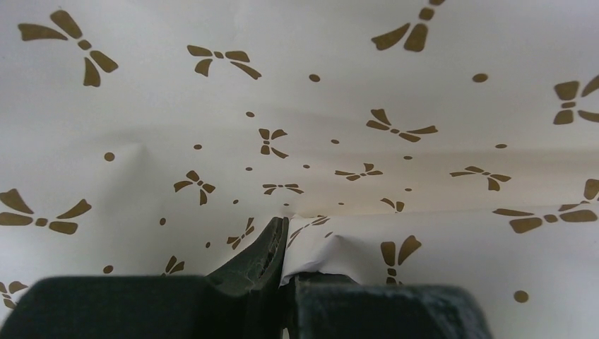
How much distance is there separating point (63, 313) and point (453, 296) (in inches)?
1.59

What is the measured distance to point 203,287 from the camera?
0.110 feet

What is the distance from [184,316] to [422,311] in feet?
0.080

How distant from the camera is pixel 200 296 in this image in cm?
3.3

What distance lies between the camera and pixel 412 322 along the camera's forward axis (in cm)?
3.0

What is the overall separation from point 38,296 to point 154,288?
0.040ft

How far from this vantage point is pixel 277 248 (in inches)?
3.97

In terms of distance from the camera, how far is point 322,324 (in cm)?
3.0

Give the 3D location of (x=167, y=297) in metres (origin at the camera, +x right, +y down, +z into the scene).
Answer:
(-0.014, 0.013, 0.032)

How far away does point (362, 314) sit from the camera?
3.1 centimetres

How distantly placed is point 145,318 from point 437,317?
0.097 feet

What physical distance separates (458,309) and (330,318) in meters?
0.013

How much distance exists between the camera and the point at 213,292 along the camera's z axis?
0.037 meters

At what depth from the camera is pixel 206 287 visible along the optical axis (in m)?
0.034

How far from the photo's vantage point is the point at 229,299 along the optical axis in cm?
4.1

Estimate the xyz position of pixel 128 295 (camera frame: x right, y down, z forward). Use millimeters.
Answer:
(-18, 13, 32)

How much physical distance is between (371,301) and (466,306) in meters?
0.010

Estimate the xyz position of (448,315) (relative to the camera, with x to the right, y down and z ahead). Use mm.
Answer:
(15, 15, 31)
